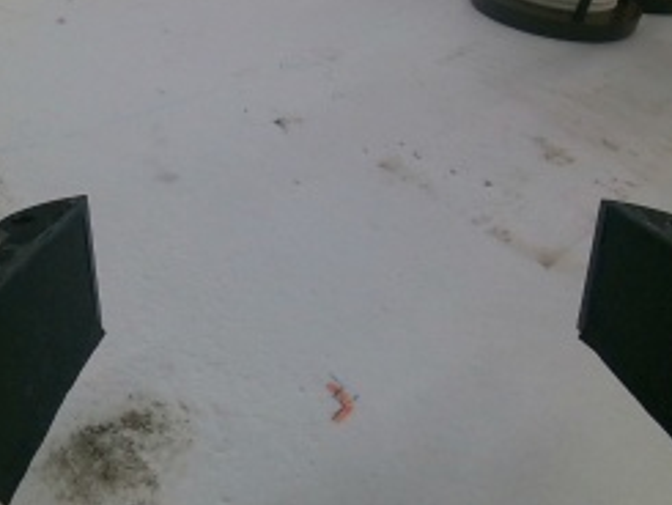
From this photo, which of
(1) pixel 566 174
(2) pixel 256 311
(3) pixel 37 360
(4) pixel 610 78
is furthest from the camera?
(4) pixel 610 78

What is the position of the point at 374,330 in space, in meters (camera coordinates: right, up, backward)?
(0.010, -0.021, -0.166)

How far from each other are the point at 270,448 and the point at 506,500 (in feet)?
0.17

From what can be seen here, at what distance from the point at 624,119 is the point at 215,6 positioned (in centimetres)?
23.3

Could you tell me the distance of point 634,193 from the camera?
241 mm

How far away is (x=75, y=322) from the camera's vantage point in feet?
0.30

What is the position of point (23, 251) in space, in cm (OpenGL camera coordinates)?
(-4.2, 0.0, -7.7)

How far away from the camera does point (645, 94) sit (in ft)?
1.05

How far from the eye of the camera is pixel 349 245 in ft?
0.63

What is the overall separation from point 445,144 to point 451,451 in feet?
0.48

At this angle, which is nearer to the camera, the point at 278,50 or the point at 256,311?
the point at 256,311

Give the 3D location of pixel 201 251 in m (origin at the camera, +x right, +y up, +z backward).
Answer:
(-0.042, 0.000, -0.181)

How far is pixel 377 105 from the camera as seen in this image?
0.893 ft

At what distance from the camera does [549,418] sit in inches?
6.01

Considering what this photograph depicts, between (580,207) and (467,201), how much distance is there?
43 millimetres

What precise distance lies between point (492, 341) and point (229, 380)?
0.07 m

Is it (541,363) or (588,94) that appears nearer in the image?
(541,363)

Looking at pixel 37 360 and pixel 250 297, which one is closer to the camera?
pixel 37 360

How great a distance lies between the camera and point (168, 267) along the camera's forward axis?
0.17 meters

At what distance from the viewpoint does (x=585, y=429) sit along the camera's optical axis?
0.498 feet

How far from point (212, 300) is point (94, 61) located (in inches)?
6.73

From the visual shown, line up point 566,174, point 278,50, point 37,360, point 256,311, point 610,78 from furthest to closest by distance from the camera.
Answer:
point 610,78, point 278,50, point 566,174, point 256,311, point 37,360

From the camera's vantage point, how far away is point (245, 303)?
0.548 ft
